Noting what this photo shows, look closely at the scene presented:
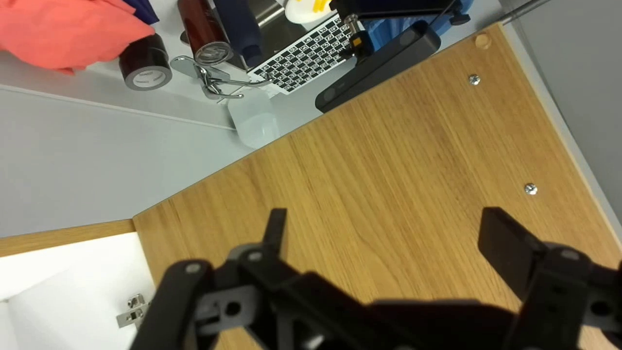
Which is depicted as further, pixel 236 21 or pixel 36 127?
pixel 236 21

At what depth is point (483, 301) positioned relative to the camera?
0.936 feet

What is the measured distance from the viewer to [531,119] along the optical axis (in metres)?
0.269

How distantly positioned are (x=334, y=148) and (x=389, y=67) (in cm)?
15.2

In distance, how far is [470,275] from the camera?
29.0cm

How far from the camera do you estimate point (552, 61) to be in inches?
46.21

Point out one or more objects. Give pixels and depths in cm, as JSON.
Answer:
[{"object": "faucet", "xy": [209, 79], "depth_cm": 122.9}, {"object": "metal hinge", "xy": [131, 313], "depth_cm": 43.1}, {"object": "cabinet door", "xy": [369, 160], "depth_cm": 32.5}, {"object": "dark blue bottle", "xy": [240, 29], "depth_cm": 94.8}, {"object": "round bumper", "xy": [482, 41], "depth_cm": 28.5}, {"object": "patterned board", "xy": [311, 54], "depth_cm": 128.0}]

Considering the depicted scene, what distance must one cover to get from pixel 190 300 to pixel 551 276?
97 mm

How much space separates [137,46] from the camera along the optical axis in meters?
0.971

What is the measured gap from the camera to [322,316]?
83 millimetres

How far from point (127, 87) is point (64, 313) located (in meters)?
0.758

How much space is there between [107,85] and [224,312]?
109.0cm

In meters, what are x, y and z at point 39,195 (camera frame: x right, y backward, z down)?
(-0.545, -0.713, 0.040)

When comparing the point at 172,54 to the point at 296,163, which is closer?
the point at 296,163

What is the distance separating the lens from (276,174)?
14.32 inches

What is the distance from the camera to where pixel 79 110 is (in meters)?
0.890

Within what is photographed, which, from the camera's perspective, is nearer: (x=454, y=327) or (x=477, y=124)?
(x=454, y=327)

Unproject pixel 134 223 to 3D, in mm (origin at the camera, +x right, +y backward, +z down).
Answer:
(-219, -440, 59)
